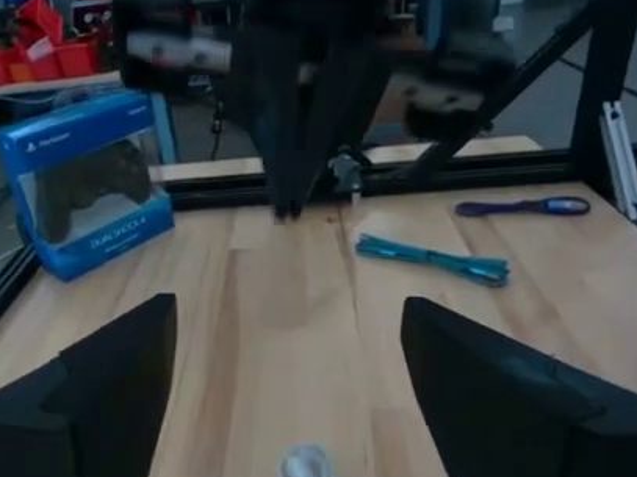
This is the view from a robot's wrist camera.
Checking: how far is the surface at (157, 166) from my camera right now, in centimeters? Maybe 65.4cm.
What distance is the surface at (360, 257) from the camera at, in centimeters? 60.0cm.
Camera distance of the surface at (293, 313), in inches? Roughly 20.3in.
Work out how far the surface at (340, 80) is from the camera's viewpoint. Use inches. Approximately 8.5in.
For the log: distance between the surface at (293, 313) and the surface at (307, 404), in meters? Straight line: 0.118m.
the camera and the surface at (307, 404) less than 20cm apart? no
